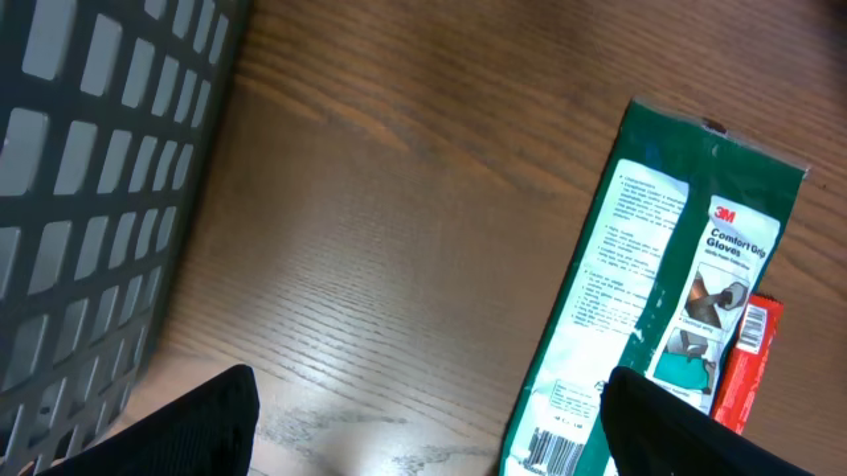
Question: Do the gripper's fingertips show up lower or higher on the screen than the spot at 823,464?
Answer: The gripper's fingertips are higher in the picture.

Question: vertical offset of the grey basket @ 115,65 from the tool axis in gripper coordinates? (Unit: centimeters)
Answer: The gripper should go 6 cm up.

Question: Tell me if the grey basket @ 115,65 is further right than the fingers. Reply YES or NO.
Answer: NO.

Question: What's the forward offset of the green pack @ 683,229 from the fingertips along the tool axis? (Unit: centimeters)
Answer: 19 cm along the approach axis.

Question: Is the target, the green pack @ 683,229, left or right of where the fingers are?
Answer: Right!

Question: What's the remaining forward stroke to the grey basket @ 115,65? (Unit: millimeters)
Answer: Something like 93 mm.

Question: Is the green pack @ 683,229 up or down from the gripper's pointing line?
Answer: You'd move down.

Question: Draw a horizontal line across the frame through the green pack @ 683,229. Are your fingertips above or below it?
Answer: In the frame, the fingertips are below the green pack @ 683,229.

